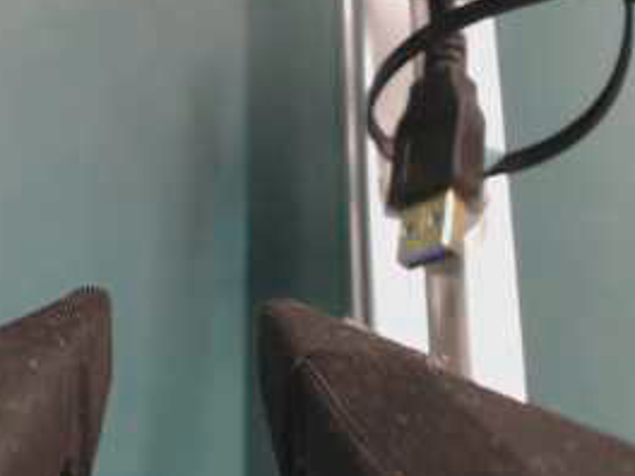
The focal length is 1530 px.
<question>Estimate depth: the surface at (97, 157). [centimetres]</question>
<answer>34.5</answer>
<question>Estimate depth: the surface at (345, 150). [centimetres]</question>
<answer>35.5</answer>
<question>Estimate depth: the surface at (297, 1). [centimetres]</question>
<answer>37.6</answer>
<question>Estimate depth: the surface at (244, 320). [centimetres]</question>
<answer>33.2</answer>
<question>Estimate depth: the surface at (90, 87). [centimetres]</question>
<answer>35.4</answer>
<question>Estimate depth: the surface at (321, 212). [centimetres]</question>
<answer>34.8</answer>
